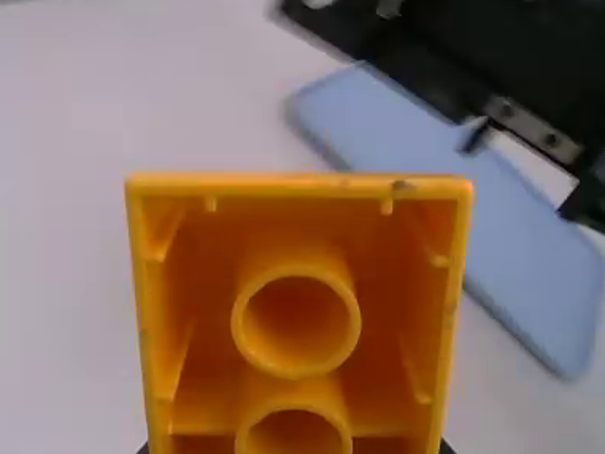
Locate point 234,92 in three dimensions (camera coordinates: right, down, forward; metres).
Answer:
(-0.064, -0.124, 0.577)

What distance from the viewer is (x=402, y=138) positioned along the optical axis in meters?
0.69

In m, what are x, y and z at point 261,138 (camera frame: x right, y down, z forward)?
(-0.037, -0.078, 0.551)

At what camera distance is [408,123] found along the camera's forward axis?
72.8cm

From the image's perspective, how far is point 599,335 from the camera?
65.9 centimetres

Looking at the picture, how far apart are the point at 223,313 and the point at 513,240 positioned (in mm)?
637

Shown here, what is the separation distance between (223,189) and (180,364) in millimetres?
23

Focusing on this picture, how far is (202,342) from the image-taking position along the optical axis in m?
0.07

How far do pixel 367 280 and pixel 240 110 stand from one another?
1.664ft

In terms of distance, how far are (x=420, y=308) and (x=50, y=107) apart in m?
0.42

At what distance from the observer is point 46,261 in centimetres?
35.5

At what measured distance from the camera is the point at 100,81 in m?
0.48

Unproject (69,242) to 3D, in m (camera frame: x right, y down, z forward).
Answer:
(-0.141, 0.009, 0.372)

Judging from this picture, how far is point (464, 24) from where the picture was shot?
225mm

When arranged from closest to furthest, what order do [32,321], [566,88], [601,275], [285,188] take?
[285,188] < [566,88] < [32,321] < [601,275]

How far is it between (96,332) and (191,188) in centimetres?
30.7

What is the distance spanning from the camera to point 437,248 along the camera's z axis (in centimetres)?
6.4

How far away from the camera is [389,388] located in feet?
0.24

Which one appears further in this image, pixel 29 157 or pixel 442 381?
pixel 29 157

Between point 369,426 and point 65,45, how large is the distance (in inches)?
19.41

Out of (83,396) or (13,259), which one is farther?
(13,259)

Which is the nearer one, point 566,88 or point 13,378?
point 566,88

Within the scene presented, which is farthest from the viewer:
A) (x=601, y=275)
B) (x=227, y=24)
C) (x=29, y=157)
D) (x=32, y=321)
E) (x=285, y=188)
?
(x=601, y=275)
